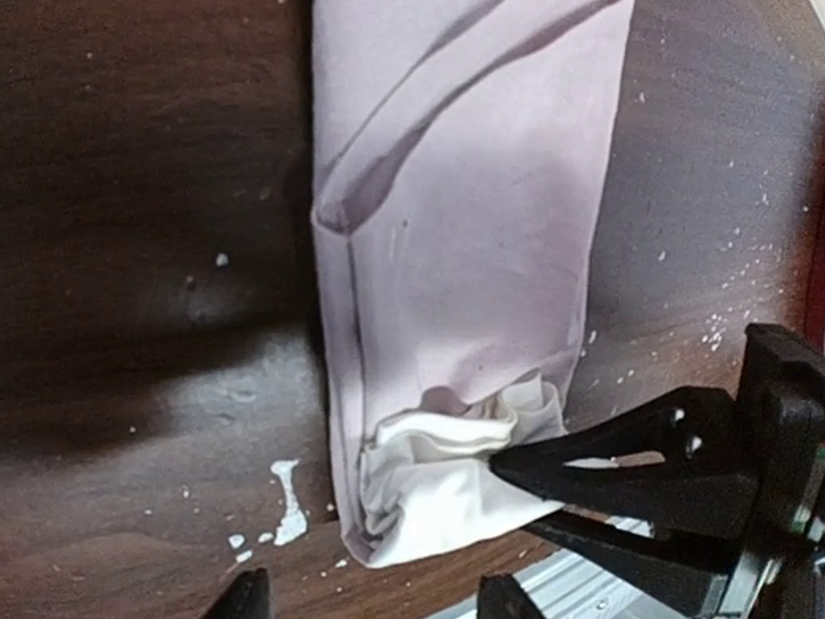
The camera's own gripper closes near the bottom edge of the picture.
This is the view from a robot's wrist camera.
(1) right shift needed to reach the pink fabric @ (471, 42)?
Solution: Yep
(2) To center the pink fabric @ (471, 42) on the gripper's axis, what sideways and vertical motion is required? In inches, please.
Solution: The alignment correction needed for the pink fabric @ (471, 42) in the gripper frame is 0.8 in right and 3.9 in up.
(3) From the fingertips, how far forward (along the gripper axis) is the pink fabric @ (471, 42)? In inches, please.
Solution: Along the gripper's pointing direction, the pink fabric @ (471, 42) lies ahead of the fingertips by 2.6 in.
